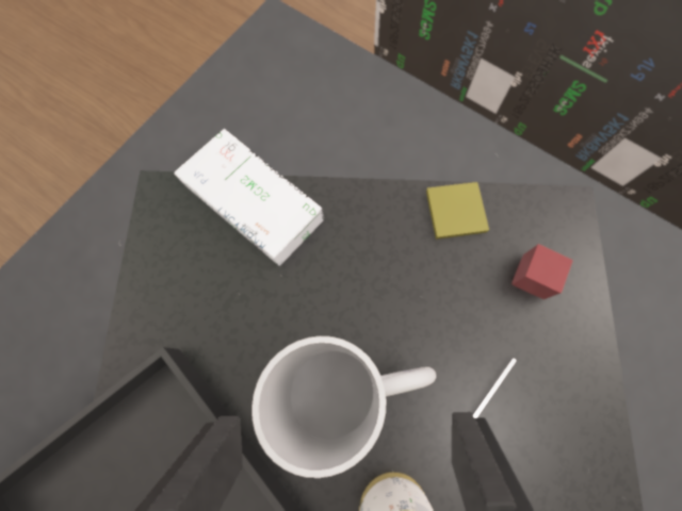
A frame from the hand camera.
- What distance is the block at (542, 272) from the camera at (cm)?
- Approximately 29.5 cm
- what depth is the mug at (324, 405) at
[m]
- Approximately 0.301 m
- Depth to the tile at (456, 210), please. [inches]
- Approximately 13.3 in
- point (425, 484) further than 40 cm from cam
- No
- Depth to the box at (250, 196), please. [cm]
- Approximately 32.9 cm
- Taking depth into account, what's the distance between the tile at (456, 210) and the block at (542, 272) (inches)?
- Approximately 3.5 in
